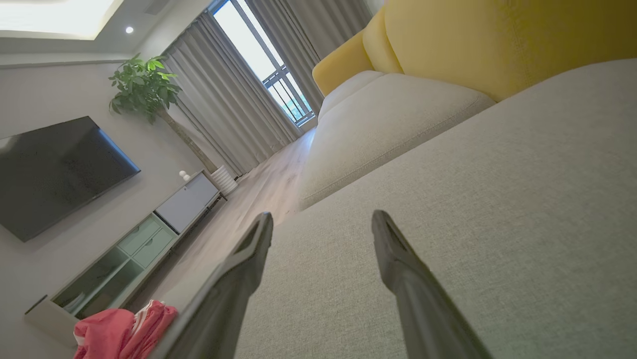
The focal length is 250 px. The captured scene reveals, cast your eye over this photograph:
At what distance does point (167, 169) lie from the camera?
3045 millimetres

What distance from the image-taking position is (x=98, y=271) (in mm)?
1841

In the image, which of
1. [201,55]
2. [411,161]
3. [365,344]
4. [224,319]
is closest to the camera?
[224,319]

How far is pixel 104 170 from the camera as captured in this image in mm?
2274

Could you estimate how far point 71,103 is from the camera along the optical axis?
2.358 m

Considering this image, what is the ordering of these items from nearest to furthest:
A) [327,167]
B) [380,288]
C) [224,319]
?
1. [224,319]
2. [380,288]
3. [327,167]

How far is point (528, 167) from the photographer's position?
239 mm

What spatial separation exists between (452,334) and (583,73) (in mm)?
493

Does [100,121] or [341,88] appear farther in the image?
[100,121]

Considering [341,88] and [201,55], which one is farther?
[201,55]

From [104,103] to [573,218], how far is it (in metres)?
3.782

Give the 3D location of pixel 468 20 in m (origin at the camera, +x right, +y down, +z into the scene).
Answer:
(0.330, -0.394, 0.523)

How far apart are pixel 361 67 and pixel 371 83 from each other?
1.312m

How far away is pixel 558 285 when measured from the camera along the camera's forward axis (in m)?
0.153

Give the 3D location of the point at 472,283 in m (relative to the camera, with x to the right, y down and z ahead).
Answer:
(0.118, 0.065, 0.186)

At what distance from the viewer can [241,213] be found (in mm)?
2296

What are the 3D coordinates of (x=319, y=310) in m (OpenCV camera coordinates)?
(0.001, 0.113, 0.248)

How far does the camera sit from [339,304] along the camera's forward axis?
242mm

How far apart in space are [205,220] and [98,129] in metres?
1.405

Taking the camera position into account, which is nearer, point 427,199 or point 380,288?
point 380,288

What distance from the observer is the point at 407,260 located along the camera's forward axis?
0.254ft

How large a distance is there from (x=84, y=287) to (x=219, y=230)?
103.5 cm

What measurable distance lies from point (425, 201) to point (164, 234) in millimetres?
2523
